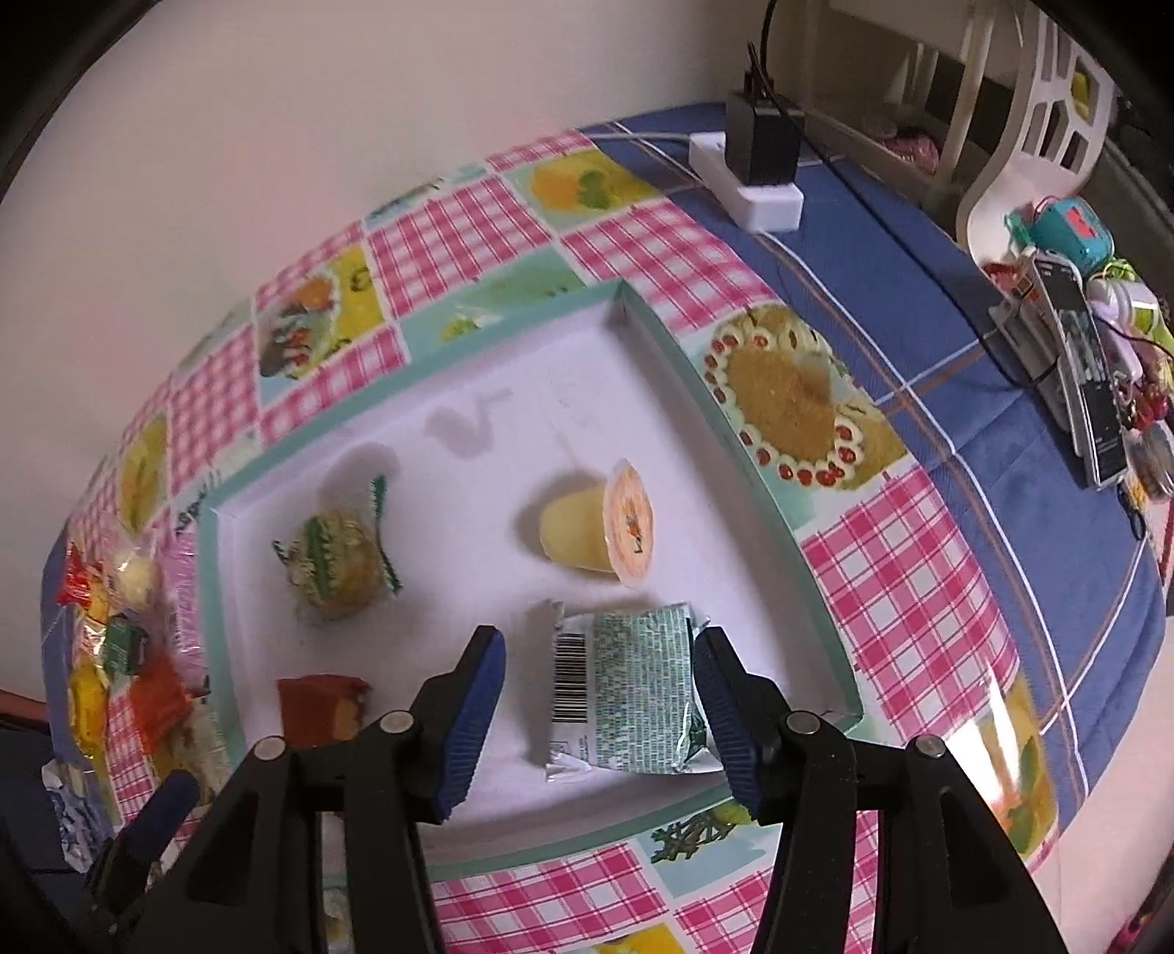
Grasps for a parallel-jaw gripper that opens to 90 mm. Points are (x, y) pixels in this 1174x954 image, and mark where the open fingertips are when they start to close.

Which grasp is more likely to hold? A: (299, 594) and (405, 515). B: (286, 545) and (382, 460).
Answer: A

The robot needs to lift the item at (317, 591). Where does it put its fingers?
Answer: [[325, 630], [384, 466]]

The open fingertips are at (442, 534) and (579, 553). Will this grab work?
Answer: No

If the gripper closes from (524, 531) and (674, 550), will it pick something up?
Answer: Yes

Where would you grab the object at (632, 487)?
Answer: [[523, 567], [676, 503]]

